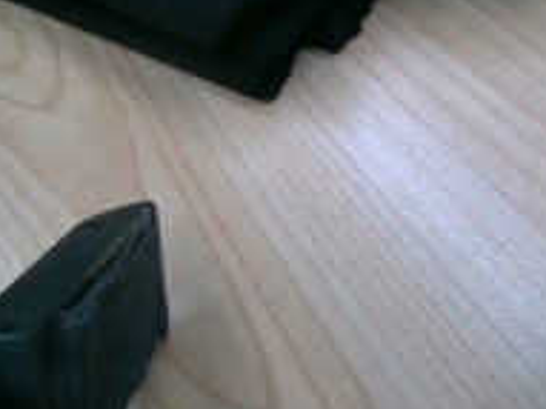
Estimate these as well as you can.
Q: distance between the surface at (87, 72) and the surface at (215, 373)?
2.7 inches.
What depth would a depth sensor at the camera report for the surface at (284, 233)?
4.4 inches.
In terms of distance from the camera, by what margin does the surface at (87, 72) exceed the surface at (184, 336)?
1.1 inches.
